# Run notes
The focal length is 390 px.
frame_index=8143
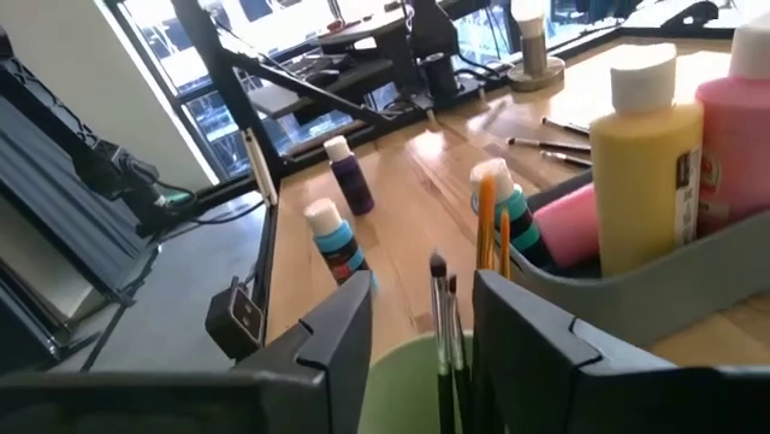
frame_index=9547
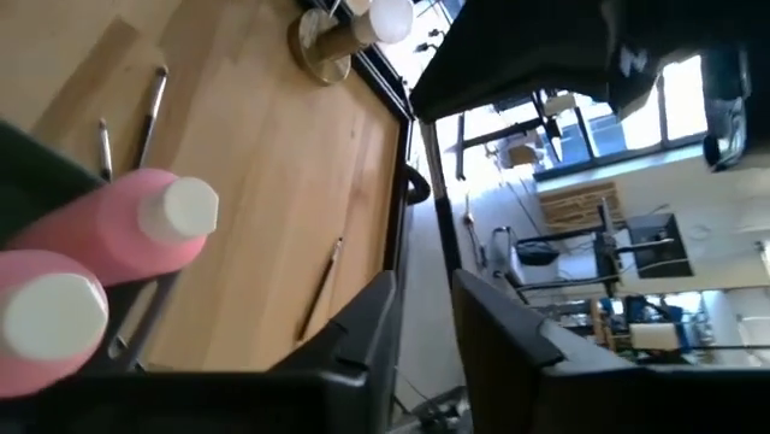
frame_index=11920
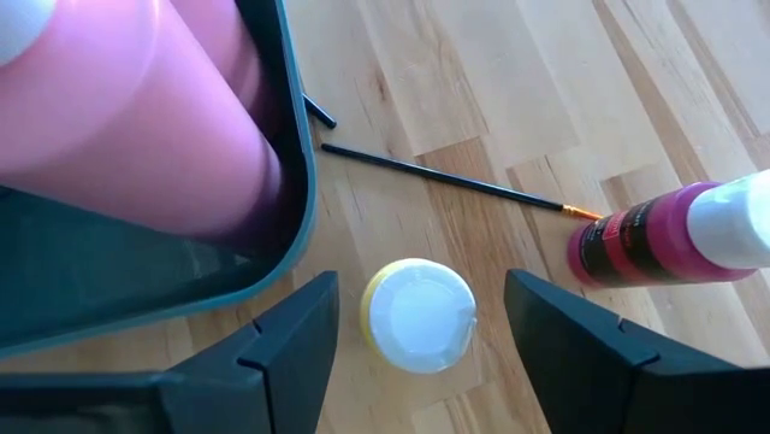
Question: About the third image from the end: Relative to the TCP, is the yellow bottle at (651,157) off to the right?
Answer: Yes

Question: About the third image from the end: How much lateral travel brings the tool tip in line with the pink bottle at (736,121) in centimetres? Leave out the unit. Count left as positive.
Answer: -14.8

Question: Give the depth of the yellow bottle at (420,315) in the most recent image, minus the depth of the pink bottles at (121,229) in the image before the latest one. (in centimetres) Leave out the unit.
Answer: -6.9

